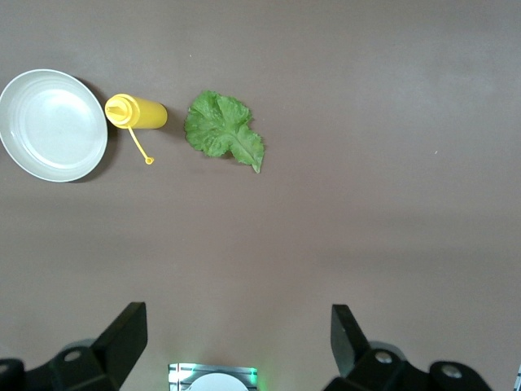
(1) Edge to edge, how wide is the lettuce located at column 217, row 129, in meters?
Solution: 0.14 m
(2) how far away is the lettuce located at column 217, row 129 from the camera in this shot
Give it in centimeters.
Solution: 57 cm
